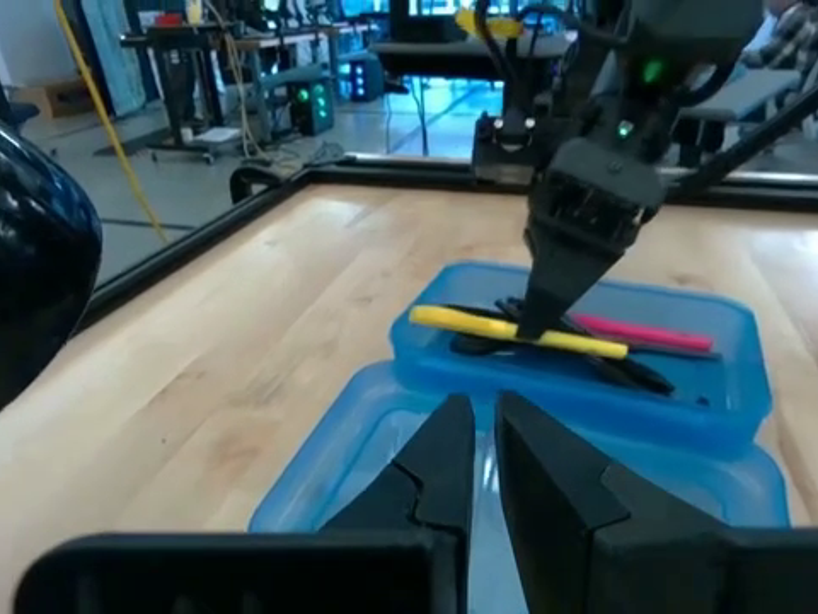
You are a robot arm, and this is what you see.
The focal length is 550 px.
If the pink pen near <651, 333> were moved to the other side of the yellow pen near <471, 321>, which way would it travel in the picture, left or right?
left

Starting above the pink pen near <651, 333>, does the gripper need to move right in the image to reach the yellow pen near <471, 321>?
no

